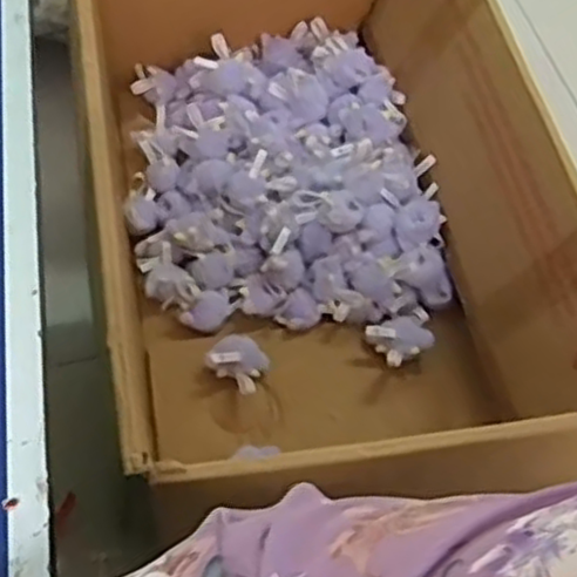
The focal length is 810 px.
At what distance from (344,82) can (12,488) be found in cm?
82.7

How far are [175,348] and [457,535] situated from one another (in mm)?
751

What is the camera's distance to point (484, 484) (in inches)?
29.24

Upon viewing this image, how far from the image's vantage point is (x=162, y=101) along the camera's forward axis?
1129mm

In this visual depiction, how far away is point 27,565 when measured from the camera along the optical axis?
37.7 centimetres

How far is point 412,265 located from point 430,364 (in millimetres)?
122

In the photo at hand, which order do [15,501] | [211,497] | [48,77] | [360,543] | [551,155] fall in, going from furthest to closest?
[48,77]
[551,155]
[211,497]
[15,501]
[360,543]

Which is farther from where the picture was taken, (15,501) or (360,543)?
(15,501)

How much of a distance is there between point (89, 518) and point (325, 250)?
1.370 feet

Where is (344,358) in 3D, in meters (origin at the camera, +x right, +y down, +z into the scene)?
(0.067, 0.085, 1.011)

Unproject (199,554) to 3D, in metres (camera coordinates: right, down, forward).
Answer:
(-0.036, 0.108, 0.332)

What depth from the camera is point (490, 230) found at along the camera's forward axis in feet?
3.099

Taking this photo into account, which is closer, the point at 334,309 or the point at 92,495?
the point at 92,495

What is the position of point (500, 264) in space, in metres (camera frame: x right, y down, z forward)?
(0.235, -0.028, 0.929)

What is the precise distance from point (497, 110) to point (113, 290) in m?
0.474

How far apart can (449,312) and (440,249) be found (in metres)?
0.080

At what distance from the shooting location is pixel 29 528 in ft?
1.266

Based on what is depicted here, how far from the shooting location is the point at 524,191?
34.94 inches

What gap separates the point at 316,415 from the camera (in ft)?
3.157

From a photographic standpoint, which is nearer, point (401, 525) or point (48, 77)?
point (401, 525)

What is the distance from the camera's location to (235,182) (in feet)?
3.403

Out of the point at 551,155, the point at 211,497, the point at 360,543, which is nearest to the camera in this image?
the point at 360,543

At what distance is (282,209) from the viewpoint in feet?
3.270
